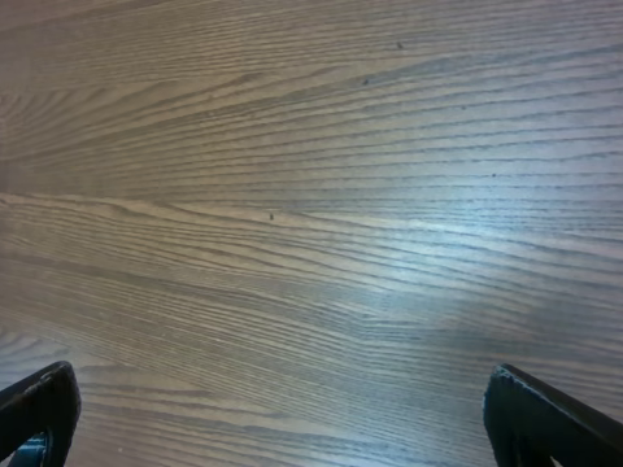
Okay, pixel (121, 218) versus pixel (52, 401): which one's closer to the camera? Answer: pixel (52, 401)
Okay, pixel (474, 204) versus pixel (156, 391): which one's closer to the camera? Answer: pixel (474, 204)
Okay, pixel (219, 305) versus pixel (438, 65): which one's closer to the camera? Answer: pixel (438, 65)
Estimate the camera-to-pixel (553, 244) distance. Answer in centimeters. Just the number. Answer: 28.2
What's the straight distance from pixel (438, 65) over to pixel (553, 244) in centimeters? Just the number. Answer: 14.8
